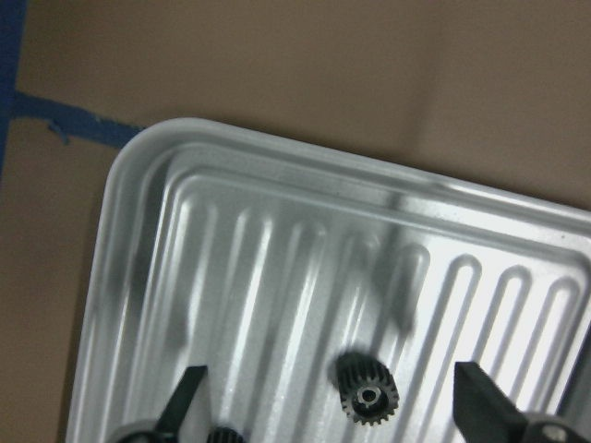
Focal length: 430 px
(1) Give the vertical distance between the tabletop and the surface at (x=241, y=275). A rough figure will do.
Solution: Its height is 0 inches.
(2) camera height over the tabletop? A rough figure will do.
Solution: It's 6 inches up.
